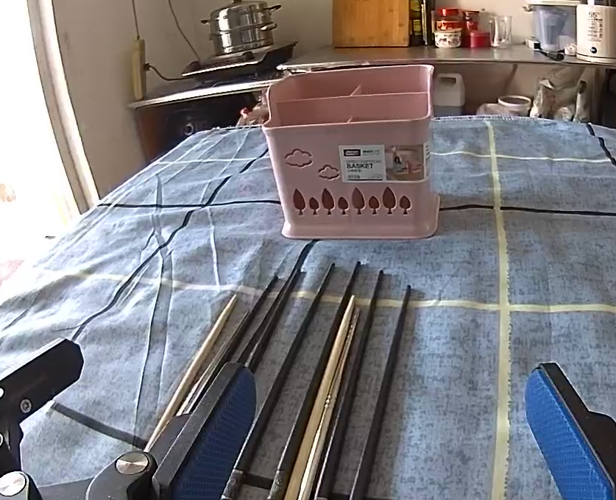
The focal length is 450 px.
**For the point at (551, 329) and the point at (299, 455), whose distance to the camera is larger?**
the point at (551, 329)

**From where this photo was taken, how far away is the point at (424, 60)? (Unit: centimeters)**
124.8 cm

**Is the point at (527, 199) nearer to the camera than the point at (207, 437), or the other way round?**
the point at (207, 437)

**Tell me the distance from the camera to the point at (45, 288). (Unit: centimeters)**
43.3 cm

